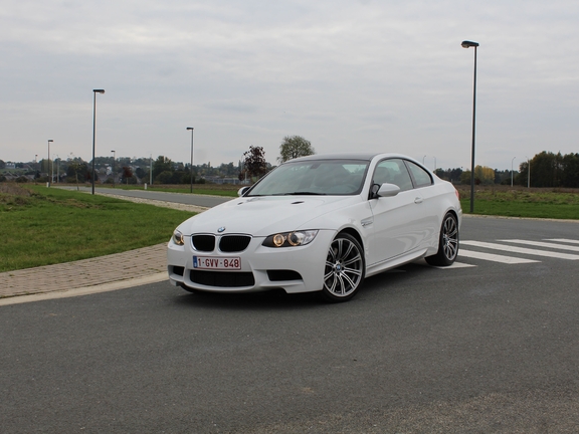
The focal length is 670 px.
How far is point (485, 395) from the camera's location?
404cm

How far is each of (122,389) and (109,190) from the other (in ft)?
194

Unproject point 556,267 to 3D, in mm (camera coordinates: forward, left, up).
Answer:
(9354, -3750, -713)

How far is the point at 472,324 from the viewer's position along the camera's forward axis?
19.4 ft

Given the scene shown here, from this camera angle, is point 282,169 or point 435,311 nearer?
point 435,311

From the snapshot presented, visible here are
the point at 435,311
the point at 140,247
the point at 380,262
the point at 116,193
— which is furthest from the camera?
the point at 116,193

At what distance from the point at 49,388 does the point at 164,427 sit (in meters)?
1.10

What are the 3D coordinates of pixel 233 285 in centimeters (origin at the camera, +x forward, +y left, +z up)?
(662, 55, -68)

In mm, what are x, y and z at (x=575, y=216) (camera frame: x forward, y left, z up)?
(22945, -9859, 17)

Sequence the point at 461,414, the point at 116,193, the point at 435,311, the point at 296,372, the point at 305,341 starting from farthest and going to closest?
the point at 116,193, the point at 435,311, the point at 305,341, the point at 296,372, the point at 461,414

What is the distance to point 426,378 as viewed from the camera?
4384 millimetres

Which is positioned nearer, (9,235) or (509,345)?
(509,345)

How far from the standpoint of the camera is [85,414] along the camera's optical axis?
150 inches

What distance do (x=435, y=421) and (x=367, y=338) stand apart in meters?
1.84

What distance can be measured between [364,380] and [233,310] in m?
2.48

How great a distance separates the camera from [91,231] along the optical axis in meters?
14.4

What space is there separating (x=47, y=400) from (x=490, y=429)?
8.45 ft

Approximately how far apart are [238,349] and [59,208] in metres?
18.6

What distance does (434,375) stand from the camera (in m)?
4.45

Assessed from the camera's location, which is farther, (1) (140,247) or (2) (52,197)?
(2) (52,197)

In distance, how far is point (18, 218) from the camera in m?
17.6

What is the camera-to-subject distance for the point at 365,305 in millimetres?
6792

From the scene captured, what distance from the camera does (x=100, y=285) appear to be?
27.2 ft
